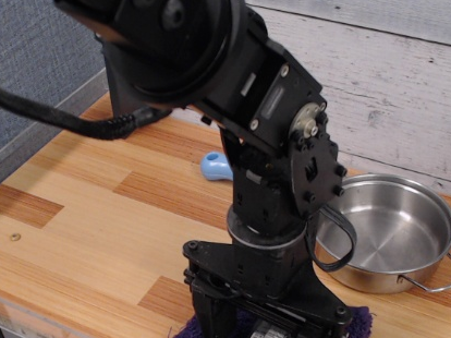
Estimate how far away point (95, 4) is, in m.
0.177
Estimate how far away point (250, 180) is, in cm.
30.2
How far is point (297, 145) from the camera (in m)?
0.271
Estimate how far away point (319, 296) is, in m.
0.351
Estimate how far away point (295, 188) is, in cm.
28.8
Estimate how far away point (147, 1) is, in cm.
18.1
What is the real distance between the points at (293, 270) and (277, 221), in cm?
5.2
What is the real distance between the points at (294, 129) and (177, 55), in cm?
8.0
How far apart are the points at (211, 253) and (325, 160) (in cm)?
10.2
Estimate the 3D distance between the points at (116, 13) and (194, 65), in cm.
3.3
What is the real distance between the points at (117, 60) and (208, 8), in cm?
3.5
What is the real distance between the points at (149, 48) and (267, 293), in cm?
18.1
